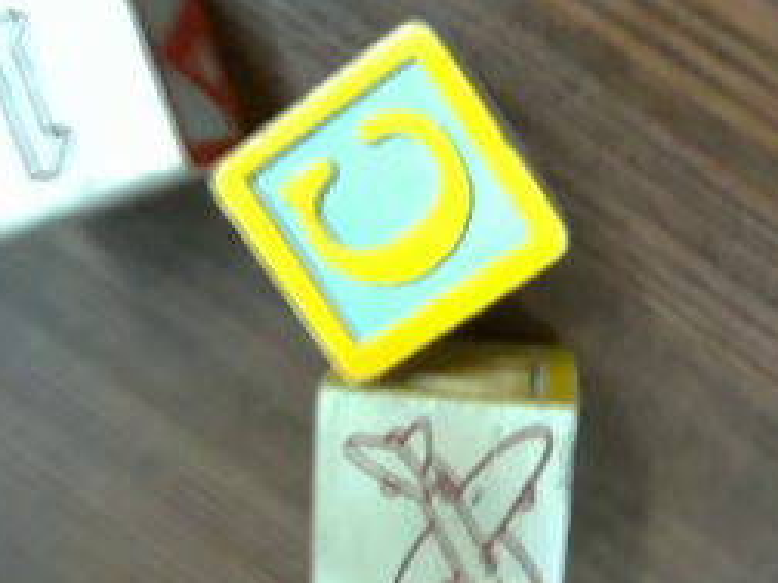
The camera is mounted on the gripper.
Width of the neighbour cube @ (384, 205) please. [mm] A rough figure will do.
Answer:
29
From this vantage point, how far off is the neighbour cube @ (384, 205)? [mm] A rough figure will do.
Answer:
108
